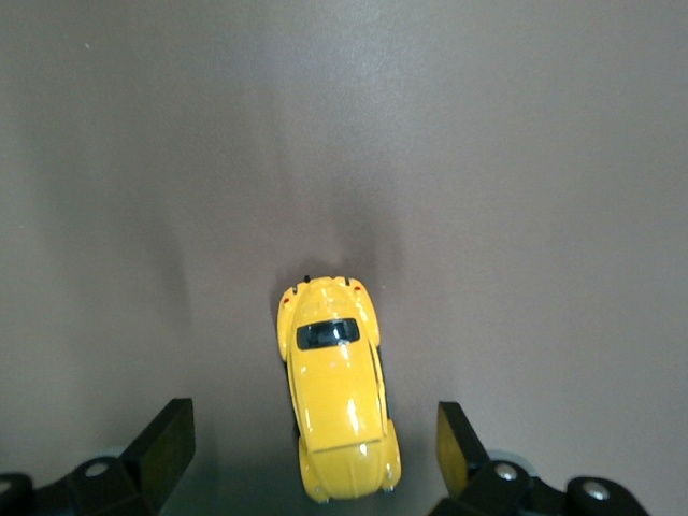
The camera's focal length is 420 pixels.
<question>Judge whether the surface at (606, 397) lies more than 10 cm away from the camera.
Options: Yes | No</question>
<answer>Yes</answer>
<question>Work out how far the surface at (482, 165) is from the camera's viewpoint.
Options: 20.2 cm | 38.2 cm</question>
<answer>20.2 cm</answer>
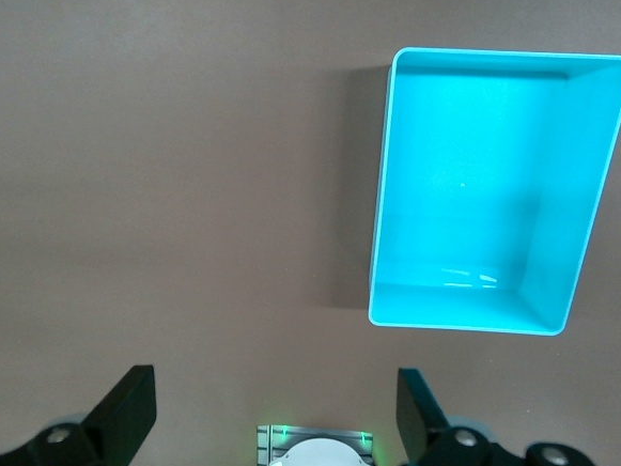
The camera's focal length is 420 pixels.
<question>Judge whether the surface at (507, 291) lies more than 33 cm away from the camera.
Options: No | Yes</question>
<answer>Yes</answer>
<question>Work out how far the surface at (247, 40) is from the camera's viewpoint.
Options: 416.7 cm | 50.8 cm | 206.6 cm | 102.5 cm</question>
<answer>50.8 cm</answer>
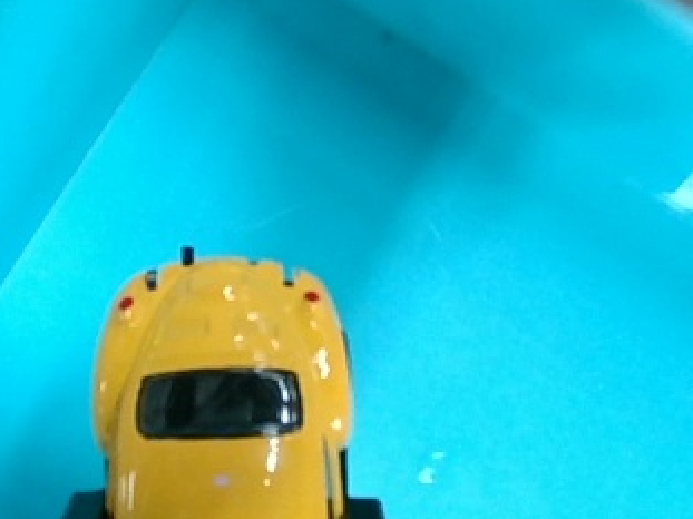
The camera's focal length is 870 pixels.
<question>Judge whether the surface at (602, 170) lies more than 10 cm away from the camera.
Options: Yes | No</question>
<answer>Yes</answer>
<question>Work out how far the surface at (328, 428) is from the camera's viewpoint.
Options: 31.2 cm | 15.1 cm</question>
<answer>15.1 cm</answer>
